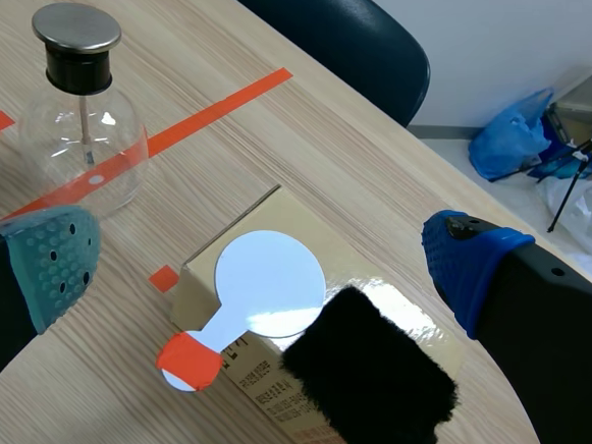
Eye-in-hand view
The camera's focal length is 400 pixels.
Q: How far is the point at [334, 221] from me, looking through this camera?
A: about 0.428 m
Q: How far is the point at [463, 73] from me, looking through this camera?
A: about 1.480 m
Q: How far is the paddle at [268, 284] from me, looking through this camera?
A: about 0.244 m
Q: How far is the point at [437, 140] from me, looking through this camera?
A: about 1.803 m
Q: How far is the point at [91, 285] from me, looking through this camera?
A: about 0.313 m
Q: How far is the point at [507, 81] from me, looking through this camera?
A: about 1.586 m
